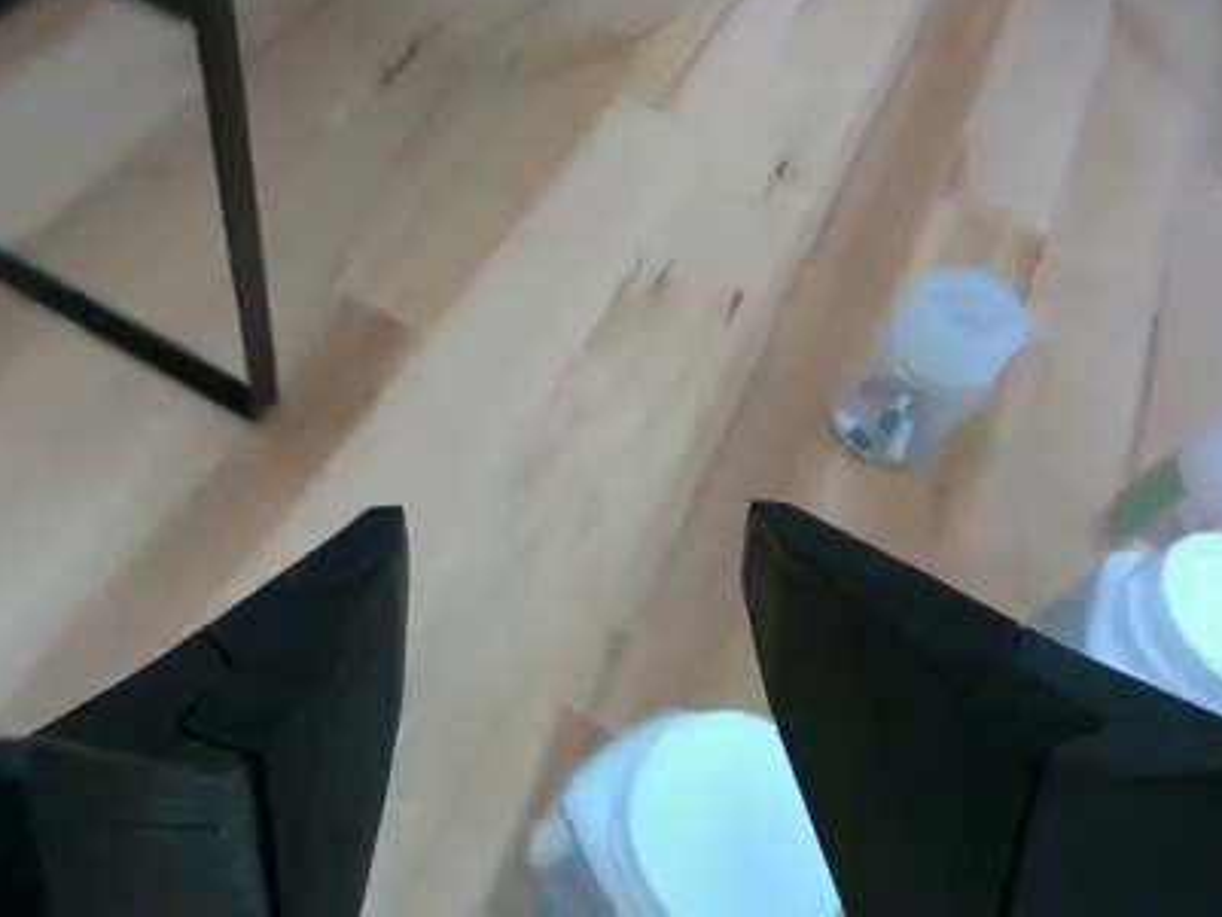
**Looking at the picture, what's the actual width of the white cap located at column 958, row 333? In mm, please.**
31 millimeters

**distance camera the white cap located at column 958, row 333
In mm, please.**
272 millimeters

